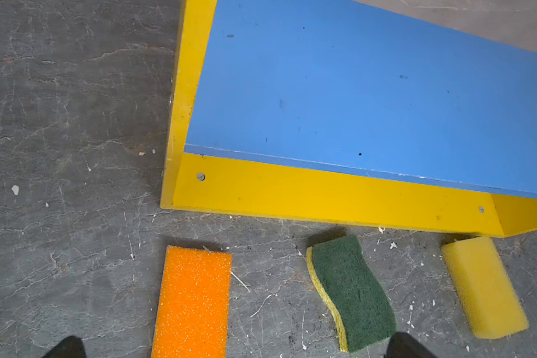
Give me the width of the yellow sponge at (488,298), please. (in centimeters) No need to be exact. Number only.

7

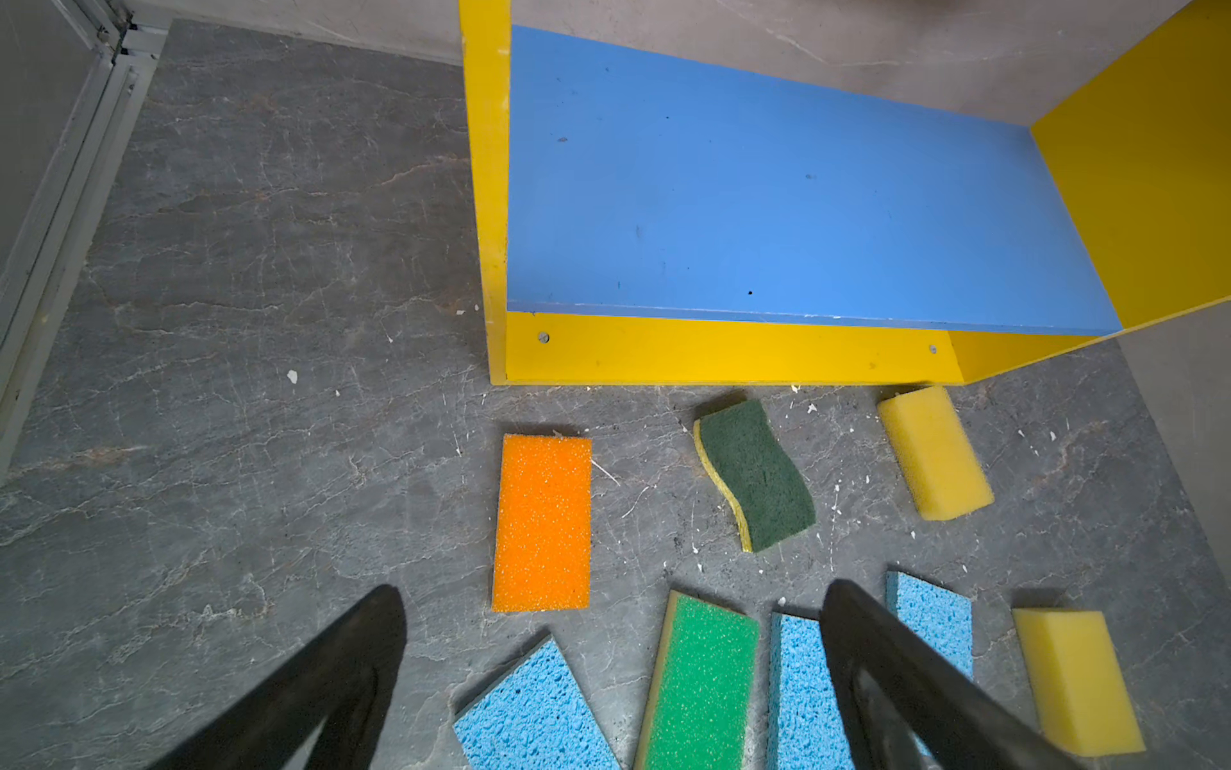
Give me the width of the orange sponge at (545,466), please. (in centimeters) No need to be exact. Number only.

7

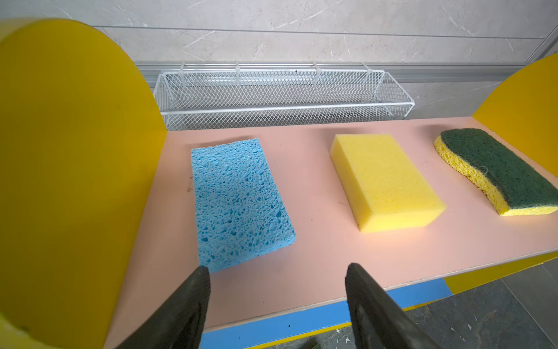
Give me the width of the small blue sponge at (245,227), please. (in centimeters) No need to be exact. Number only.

7

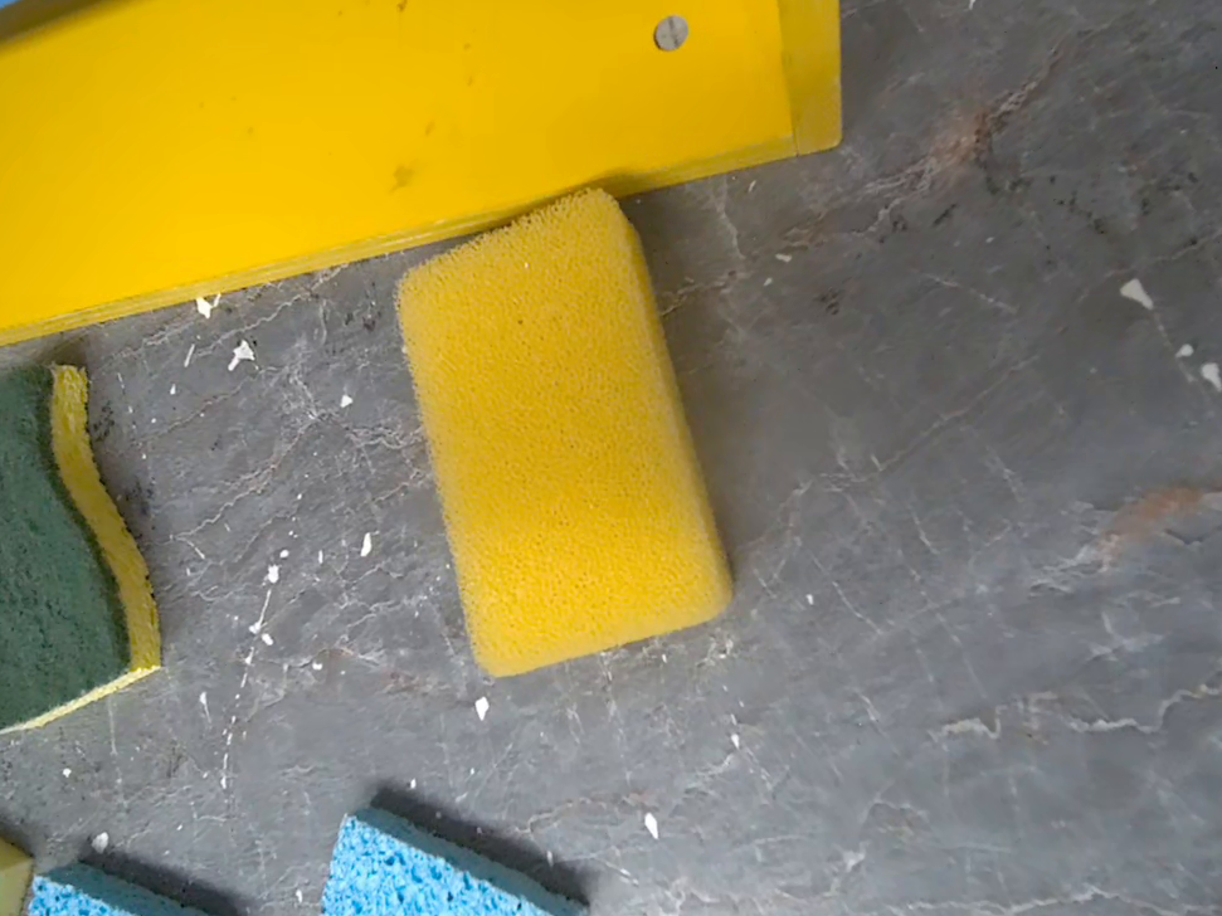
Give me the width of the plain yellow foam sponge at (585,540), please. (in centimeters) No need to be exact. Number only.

7

